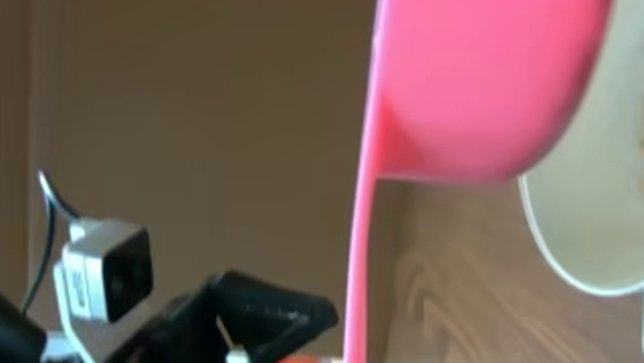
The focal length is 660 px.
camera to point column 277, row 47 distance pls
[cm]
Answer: Approximately 103.2 cm
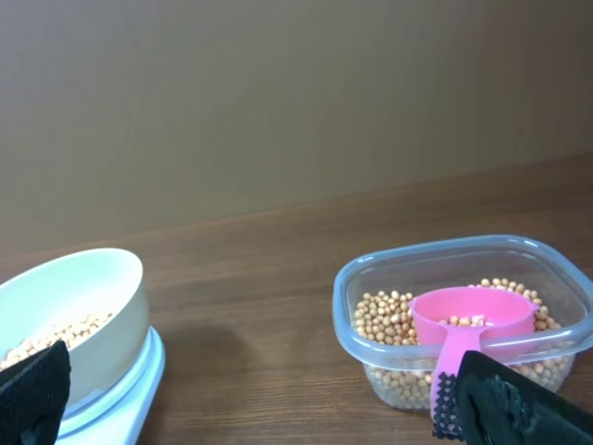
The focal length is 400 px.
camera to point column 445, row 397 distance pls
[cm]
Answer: Approximately 18.8 cm
